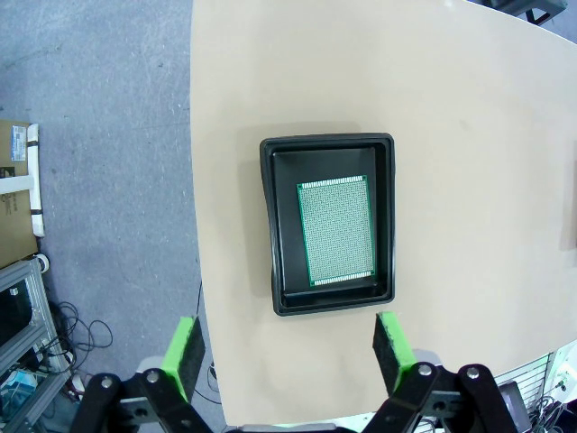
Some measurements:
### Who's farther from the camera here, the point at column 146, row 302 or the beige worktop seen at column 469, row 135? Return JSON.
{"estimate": "point at column 146, row 302"}

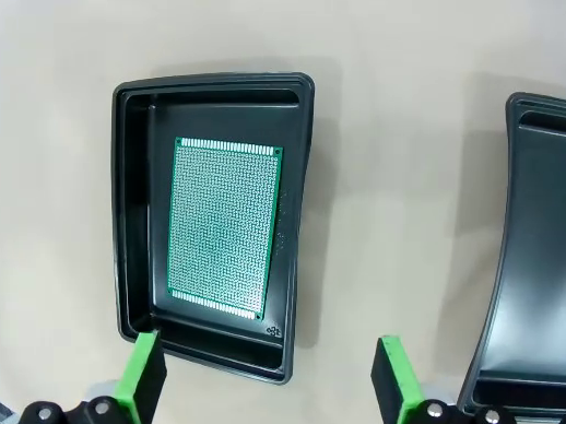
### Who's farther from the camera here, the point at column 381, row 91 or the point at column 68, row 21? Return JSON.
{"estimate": "point at column 68, row 21"}

